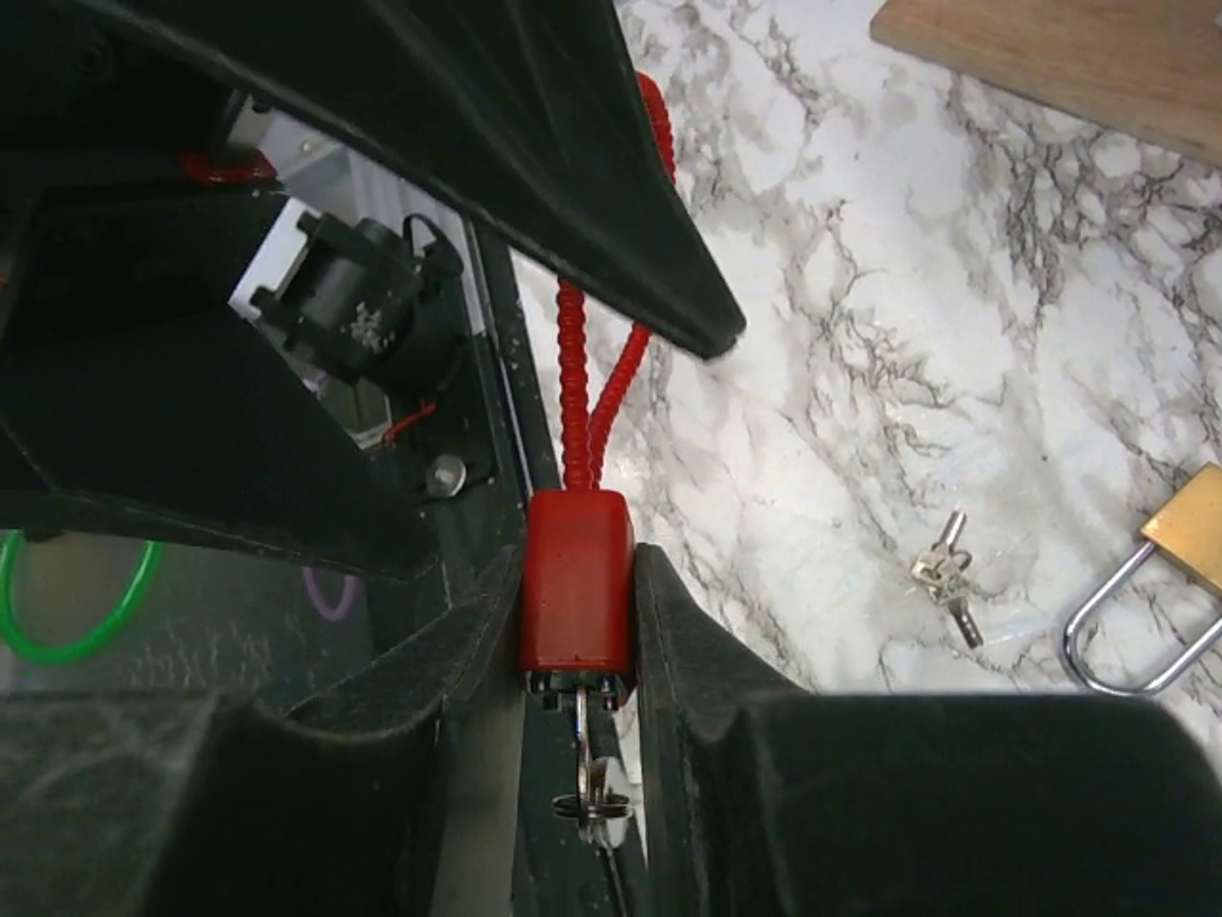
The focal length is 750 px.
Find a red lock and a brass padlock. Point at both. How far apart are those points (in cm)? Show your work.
Red lock: pixel (579, 530), depth ≈ 12.3 cm
Brass padlock: pixel (1186, 530), depth ≈ 33.5 cm
Difference across the image ≈ 26.5 cm
Depth difference = 33.5 − 12.3 = 21.2 cm
Distance = √(difference across the image² + depth difference²) = √(26.5² + 21.2²) = 33.9 cm
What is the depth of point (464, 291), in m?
0.551
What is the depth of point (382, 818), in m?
0.055
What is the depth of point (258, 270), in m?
0.391
